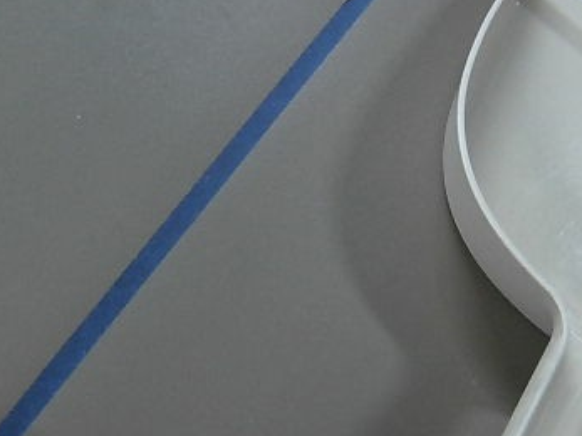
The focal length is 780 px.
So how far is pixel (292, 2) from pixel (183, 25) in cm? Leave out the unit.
5.2
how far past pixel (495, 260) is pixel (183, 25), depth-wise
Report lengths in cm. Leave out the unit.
5.0
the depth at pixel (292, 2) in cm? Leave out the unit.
37.8
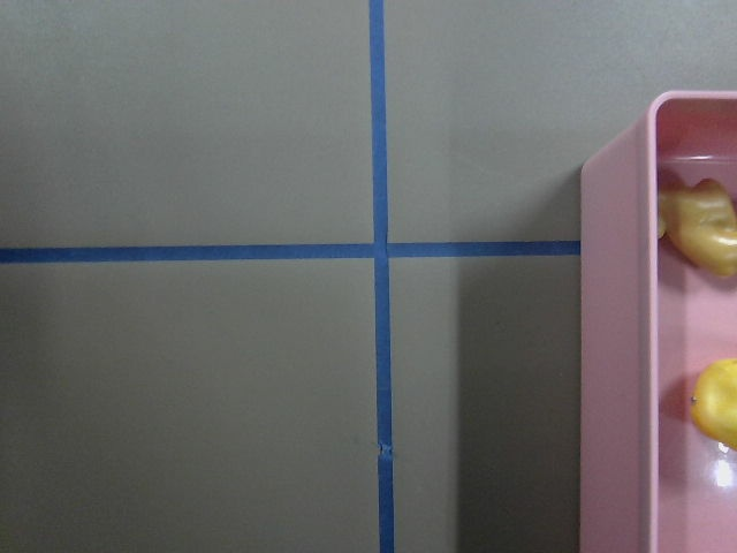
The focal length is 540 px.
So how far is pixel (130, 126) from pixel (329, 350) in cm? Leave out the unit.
20.0
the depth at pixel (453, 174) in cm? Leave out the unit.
36.3
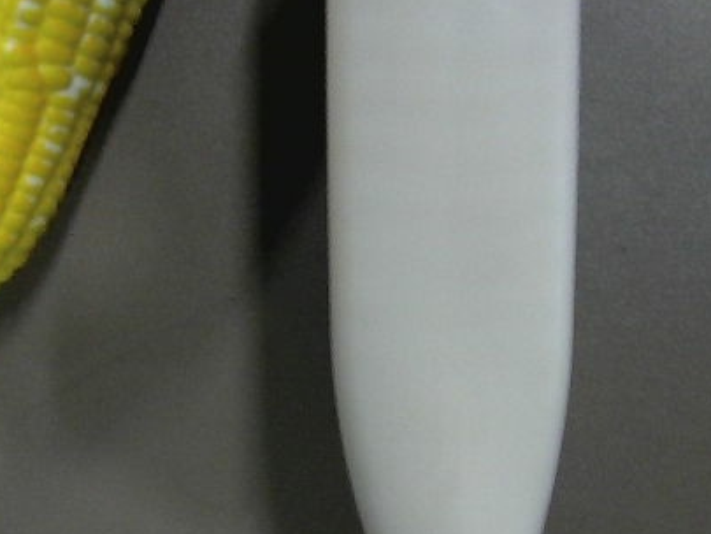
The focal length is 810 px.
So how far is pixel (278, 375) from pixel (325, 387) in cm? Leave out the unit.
1.2
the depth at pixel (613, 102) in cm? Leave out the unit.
18.3
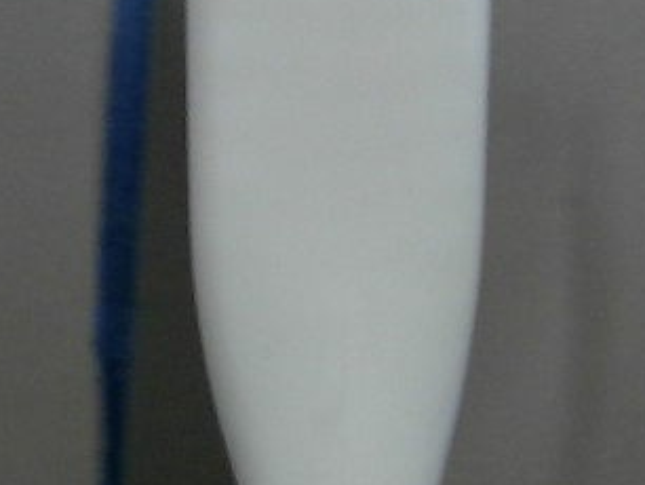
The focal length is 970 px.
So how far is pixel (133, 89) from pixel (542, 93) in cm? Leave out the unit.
10.6
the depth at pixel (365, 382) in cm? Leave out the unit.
12.3
